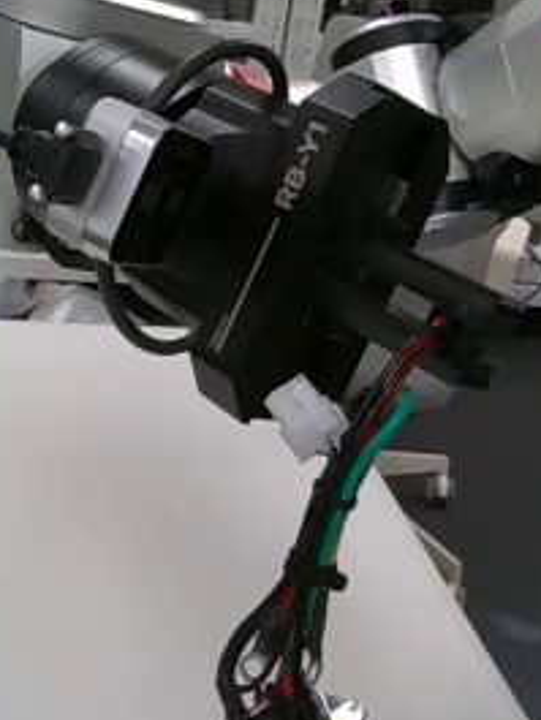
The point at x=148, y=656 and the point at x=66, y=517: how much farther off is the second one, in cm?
approx. 12.3 cm
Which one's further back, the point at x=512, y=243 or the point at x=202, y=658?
the point at x=512, y=243
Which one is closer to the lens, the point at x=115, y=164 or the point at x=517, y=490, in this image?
the point at x=115, y=164
